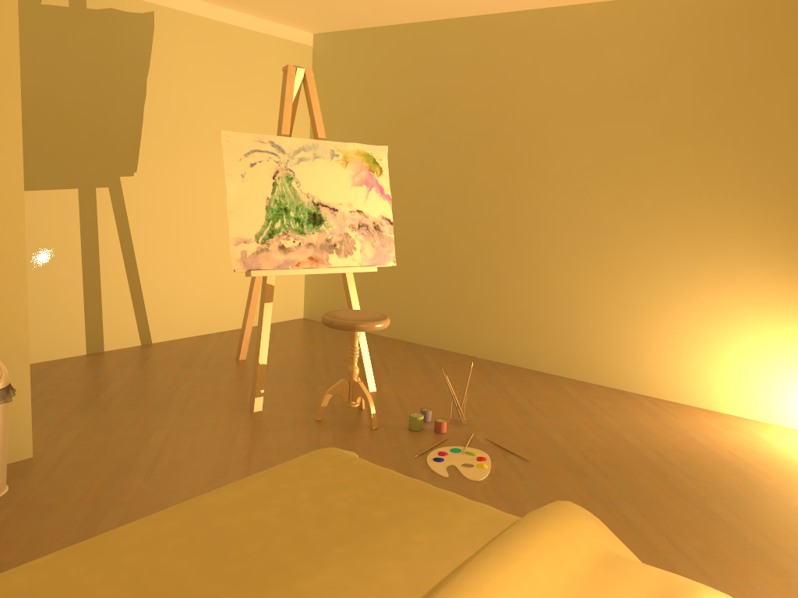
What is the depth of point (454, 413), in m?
3.583
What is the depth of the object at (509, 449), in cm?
330.1
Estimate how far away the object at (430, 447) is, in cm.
327.3
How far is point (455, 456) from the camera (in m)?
3.114
